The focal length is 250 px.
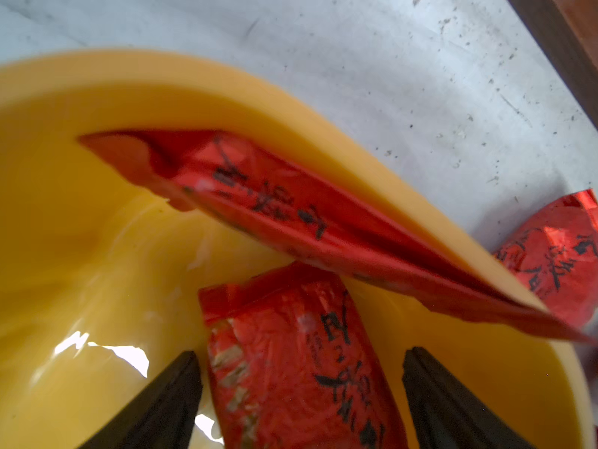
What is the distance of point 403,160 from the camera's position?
127 mm

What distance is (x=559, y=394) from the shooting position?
68 millimetres

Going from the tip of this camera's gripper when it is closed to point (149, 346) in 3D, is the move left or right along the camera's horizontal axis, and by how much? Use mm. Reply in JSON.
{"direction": "left", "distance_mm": 57}

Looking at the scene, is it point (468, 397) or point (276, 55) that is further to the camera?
point (276, 55)

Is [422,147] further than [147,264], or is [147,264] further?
[422,147]

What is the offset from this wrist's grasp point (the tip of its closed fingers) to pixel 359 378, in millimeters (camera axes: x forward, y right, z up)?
(-12, 19, 1)

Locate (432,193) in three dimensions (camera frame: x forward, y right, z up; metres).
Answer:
(0.132, 0.071, 0.016)

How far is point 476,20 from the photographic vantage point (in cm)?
13.9

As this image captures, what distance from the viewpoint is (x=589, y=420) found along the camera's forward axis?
66mm

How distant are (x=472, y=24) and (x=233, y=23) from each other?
0.13 meters

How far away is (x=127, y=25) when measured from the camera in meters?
0.10

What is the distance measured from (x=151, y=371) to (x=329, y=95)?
0.428 ft

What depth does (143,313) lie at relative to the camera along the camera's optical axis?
95 millimetres

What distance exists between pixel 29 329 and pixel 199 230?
0.06 m

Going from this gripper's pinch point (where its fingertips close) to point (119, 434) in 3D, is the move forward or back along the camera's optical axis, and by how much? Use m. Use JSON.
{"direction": "back", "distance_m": 0.035}

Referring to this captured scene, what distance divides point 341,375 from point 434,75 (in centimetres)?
14.2

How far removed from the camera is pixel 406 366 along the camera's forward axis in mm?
96

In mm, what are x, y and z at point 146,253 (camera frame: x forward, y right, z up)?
(95, -57, -10)

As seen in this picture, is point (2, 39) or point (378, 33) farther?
point (378, 33)

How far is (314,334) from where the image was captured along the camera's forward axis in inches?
3.47

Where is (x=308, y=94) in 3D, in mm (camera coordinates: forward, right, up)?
(114, 4, 56)

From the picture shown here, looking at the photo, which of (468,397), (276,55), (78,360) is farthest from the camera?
(276,55)

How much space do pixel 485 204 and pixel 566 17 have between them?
106 mm

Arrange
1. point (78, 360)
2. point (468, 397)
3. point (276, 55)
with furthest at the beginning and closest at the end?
point (276, 55)
point (78, 360)
point (468, 397)

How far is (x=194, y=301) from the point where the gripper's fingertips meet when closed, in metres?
0.05

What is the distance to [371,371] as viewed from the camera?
3.43 inches

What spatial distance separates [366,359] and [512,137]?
0.15m
